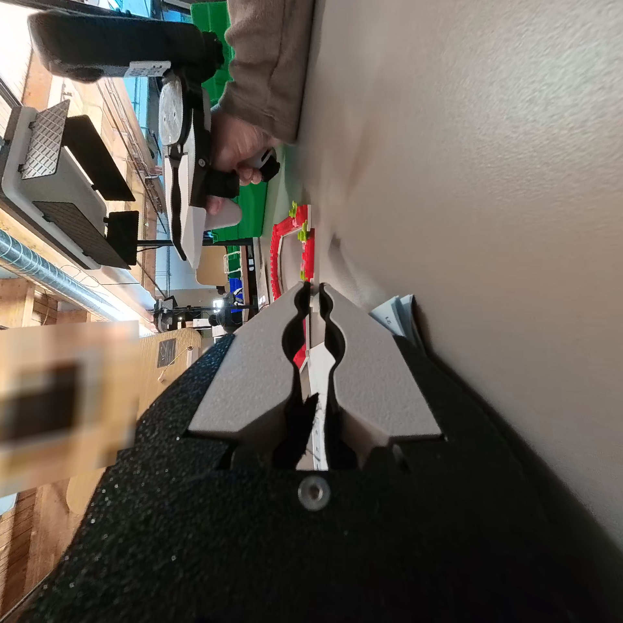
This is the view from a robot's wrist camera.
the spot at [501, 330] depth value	2.7 inches
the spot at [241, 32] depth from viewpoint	7.8 inches
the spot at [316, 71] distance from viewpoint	7.6 inches
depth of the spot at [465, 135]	3.0 inches
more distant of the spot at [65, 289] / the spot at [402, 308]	the spot at [65, 289]
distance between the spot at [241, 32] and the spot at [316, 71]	2.7 inches
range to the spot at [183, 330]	25.4 inches
